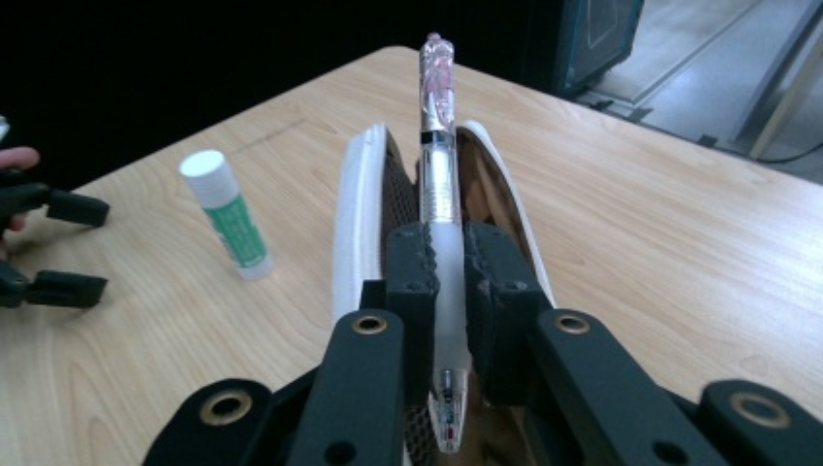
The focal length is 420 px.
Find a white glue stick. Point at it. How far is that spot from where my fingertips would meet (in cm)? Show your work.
Where the fingertips would meet: pixel (443, 257), depth ~ 11.2 cm
White glue stick: pixel (206, 173), depth ~ 23.8 cm
Ahead = object depth - fingertip depth = 23.8 - 11.2 = 12.6 cm
Right of the fingertips ~ -12.4 cm
Down from the fingertips ~ -4.0 cm
Total distance = sqrt(ahead**2 + right**2 + down**2) = sqrt(12.6**2 + (-12.4)**2 + (-4.0)**2) = 18.1 cm
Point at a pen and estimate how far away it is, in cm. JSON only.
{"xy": [453, 358], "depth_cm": 9.1}
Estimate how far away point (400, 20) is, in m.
1.346
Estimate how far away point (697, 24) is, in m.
2.091
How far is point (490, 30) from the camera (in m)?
1.330
